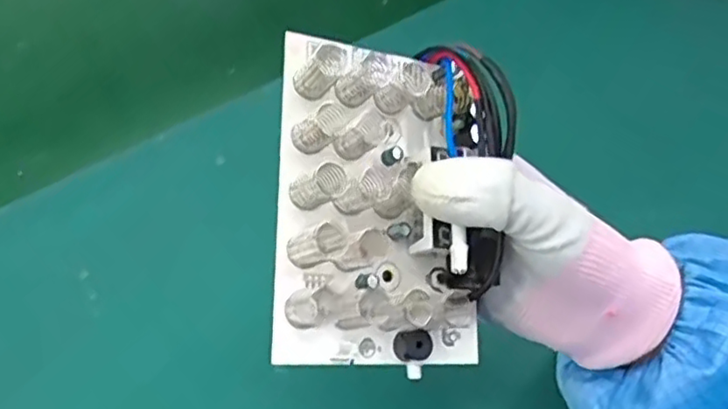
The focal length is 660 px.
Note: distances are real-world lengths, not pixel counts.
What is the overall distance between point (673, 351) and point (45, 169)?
0.42 meters

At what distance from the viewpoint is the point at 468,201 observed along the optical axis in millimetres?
234

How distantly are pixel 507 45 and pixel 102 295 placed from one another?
2.797ft

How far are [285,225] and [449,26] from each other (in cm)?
98.6

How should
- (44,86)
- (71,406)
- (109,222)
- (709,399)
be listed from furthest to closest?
(44,86), (109,222), (71,406), (709,399)

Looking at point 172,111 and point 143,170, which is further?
point 172,111

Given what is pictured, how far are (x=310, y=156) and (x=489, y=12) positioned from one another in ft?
2.85

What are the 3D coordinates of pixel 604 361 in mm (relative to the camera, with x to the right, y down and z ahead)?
(101, 66, 277)

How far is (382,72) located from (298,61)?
0.124 feet

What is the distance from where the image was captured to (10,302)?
15.16 inches

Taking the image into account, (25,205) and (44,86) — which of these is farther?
(44,86)

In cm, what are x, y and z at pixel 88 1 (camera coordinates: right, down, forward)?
(-27.2, -20.1, 65.1)

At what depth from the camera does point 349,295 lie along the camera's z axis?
25.1cm

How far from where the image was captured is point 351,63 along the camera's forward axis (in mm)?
268

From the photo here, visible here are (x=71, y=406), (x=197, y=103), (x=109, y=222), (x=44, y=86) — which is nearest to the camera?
(x=71, y=406)

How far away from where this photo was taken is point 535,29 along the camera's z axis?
0.96 meters

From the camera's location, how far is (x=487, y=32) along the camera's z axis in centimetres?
109.2

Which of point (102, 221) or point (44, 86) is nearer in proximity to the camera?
point (102, 221)

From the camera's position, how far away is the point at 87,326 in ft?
1.23

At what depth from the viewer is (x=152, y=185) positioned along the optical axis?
0.41 meters

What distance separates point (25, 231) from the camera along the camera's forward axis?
40.9 centimetres

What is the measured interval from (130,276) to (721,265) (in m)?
0.31

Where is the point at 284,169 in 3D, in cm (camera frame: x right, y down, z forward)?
(-3.0, -1.3, 25.2)
